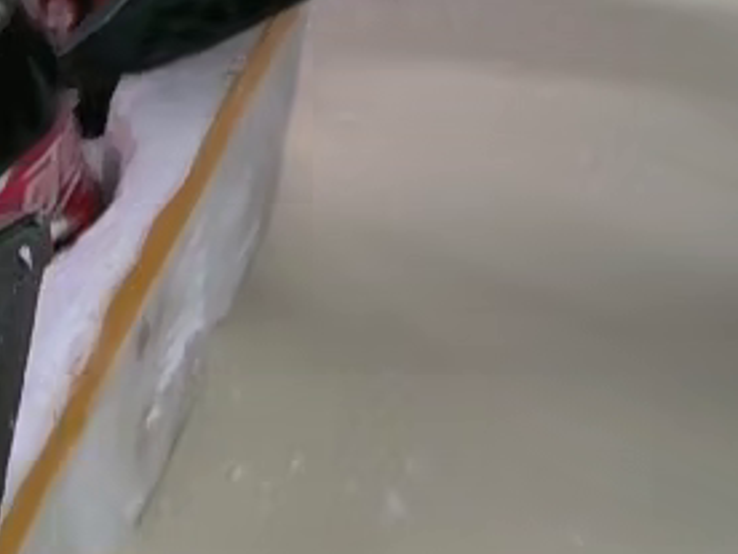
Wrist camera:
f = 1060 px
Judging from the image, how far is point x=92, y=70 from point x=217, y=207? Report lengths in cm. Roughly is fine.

Around 5 centimetres

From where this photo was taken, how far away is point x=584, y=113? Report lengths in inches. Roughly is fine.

Around 16 inches

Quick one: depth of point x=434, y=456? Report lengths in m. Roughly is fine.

Around 0.30 metres

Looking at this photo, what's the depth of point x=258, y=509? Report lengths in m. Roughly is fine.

Around 0.29 metres

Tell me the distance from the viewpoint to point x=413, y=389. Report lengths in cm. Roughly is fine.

Around 31 centimetres

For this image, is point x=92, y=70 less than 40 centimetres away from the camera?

Yes

